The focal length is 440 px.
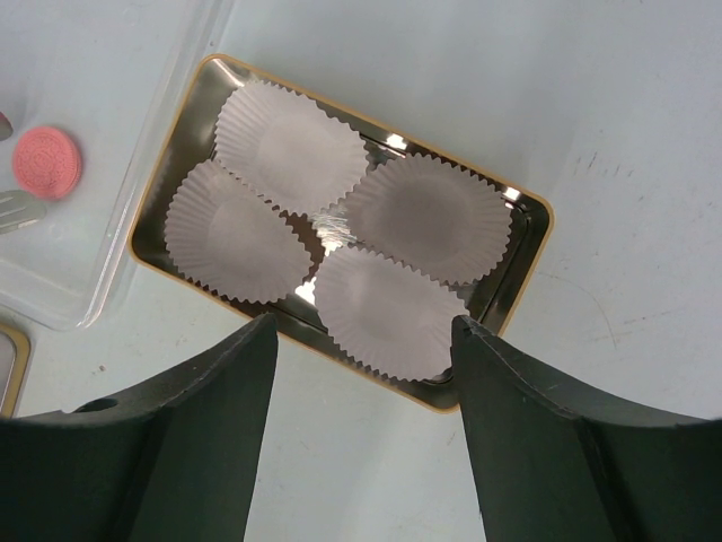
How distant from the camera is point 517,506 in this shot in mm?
85

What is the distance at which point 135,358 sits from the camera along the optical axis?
285 millimetres

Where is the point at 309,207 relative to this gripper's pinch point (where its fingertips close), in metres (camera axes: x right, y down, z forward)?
(-0.029, -0.052, 0.087)

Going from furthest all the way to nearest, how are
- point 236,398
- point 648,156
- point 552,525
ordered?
point 648,156 → point 236,398 → point 552,525

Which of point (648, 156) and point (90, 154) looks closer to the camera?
point (648, 156)

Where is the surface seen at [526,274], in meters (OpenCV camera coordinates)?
(0.076, 0.001, 0.210)

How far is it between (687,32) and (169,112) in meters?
0.298

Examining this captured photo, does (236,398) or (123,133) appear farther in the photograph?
(123,133)

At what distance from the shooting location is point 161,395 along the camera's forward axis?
81 millimetres

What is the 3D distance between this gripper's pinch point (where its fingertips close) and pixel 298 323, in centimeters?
9.8

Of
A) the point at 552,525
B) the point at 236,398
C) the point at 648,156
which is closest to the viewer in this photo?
the point at 552,525

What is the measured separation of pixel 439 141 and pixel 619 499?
0.224 meters

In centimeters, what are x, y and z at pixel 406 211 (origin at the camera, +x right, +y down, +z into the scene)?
(2.1, -3.3, 23.3)

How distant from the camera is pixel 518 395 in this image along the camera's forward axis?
0.084 metres

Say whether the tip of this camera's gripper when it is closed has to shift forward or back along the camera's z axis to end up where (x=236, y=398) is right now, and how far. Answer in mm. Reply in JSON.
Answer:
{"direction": "back", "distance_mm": 47}

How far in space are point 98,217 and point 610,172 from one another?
311 mm

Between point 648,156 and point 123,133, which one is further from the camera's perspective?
point 123,133

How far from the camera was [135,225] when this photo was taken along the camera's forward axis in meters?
0.230

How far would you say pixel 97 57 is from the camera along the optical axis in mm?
275

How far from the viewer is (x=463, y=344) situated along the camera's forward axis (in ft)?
0.427

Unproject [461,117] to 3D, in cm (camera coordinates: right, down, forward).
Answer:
(5.5, -8.9, 25.1)

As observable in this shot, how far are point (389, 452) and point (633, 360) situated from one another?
5.95 inches

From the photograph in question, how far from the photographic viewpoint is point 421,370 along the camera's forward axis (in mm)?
233

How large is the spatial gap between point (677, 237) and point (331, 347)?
20.0cm

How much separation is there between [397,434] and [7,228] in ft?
0.942

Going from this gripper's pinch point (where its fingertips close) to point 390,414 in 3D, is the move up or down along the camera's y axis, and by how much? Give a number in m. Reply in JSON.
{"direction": "down", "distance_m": 0.069}

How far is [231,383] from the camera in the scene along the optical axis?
3.94 inches
